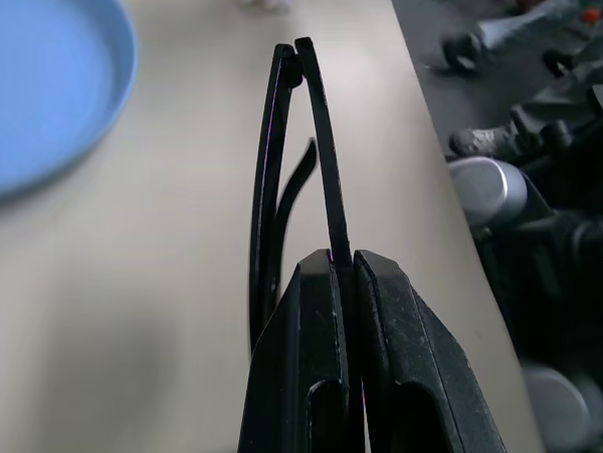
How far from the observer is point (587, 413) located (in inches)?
13.52

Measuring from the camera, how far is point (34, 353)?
0.173 m

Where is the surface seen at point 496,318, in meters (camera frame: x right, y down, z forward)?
(0.125, 0.059, 0.247)

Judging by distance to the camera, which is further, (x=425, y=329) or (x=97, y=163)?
(x=97, y=163)

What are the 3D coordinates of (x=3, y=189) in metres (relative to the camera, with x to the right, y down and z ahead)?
(-0.139, -0.017, 0.182)

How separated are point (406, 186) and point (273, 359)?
22.6 cm

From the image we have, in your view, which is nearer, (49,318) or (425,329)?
(425,329)

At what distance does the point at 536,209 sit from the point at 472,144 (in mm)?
763

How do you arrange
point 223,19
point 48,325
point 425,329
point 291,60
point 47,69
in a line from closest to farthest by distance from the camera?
point 425,329, point 291,60, point 48,325, point 47,69, point 223,19

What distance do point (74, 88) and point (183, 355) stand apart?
0.164m

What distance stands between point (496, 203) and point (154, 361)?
39.6cm

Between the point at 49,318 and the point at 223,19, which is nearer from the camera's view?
the point at 49,318

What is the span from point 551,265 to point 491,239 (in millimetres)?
75

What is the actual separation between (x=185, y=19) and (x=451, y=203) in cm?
23.0

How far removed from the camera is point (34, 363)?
17.1 cm

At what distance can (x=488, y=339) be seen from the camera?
0.239m

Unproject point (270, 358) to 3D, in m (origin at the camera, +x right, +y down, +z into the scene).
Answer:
(-0.005, 0.022, 0.064)

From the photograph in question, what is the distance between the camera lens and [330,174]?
96mm

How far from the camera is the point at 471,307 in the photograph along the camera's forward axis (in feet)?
0.804

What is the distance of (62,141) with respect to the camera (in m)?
0.207

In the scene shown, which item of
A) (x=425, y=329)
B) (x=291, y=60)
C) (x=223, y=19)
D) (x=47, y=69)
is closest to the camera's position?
(x=425, y=329)

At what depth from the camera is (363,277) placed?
3.13 inches

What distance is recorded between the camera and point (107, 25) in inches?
9.40
